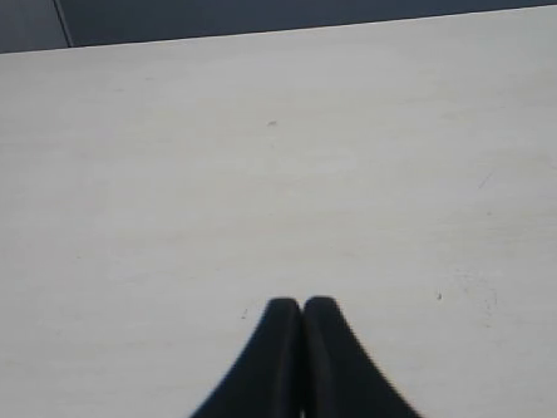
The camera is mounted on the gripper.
Between the spot at (171, 342) and the spot at (304, 14), the one that comes first in depth is the spot at (171, 342).
The camera sees the spot at (122, 398) at a depth of three hundred twenty millimetres.
Measured in 3D, the distance from the spot at (122, 398) to the spot at (123, 212) is one hundred fifty-nine millimetres.
The depth of the spot at (452, 325) is three hundred thirty-four millimetres.
The spot at (123, 212) has a depth from the camera of four hundred forty-five millimetres.
